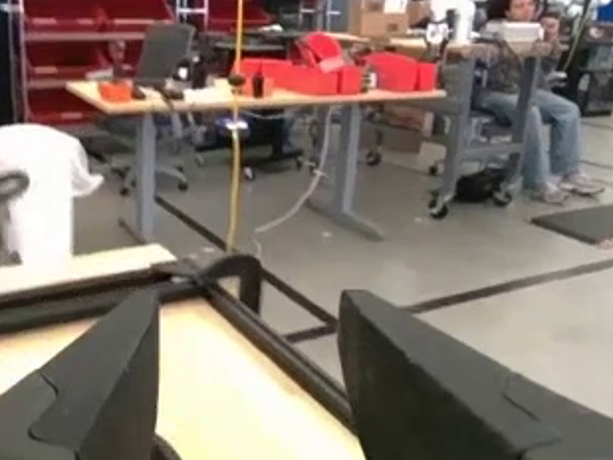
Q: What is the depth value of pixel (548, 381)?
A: About 2.254 meters
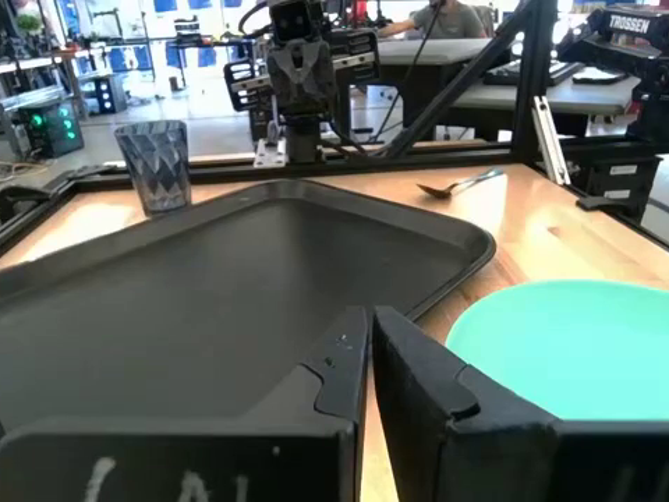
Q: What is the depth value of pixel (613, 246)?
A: About 0.482 meters
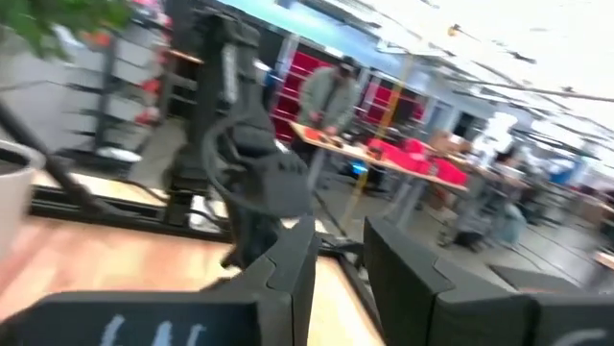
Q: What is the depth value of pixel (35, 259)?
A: About 0.424 meters
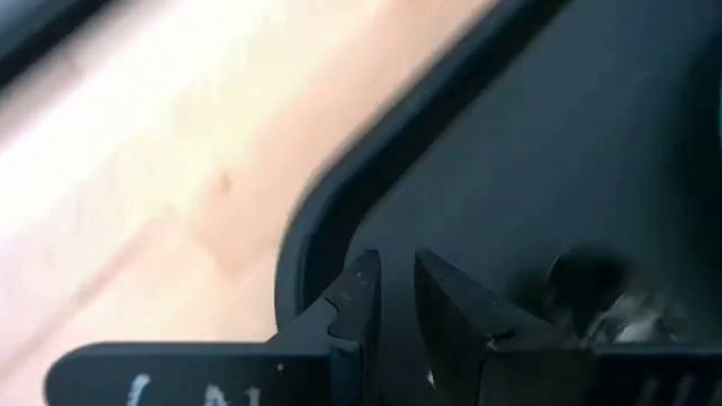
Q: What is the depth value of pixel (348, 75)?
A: About 0.177 meters
